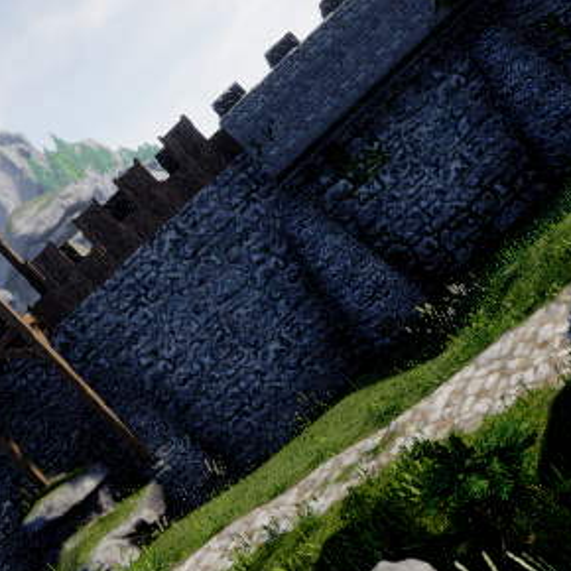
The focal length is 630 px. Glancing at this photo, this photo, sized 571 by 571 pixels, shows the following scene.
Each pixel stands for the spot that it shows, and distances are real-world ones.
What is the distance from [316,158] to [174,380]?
8.67 meters

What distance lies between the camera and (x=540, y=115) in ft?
63.7

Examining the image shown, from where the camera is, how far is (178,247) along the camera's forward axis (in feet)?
67.2

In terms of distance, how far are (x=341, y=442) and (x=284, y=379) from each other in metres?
6.42

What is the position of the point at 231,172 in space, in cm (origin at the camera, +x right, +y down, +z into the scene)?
(-180, -378, 2020)

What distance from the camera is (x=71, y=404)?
2106cm

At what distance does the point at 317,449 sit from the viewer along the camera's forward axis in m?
15.5

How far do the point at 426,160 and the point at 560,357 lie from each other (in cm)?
1243

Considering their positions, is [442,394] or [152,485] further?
[152,485]

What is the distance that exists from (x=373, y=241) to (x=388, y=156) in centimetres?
282

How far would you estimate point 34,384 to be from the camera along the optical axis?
2083 centimetres

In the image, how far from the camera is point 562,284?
1119cm

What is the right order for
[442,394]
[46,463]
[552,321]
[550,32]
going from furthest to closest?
[46,463] > [550,32] > [442,394] > [552,321]

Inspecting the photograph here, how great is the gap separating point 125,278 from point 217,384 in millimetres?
4670

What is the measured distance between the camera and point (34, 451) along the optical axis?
20.5 m

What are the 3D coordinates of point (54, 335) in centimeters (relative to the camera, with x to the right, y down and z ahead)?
(-767, 156, 2060)

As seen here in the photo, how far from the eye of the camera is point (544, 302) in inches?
444

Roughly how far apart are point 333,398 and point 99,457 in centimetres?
780

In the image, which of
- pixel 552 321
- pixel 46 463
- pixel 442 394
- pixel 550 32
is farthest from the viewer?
pixel 46 463

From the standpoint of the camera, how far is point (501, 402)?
968 centimetres

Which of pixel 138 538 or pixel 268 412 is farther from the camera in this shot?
pixel 268 412

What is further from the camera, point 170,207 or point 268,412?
point 268,412

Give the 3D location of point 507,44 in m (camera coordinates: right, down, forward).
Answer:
(6.84, -7.57, 19.35)
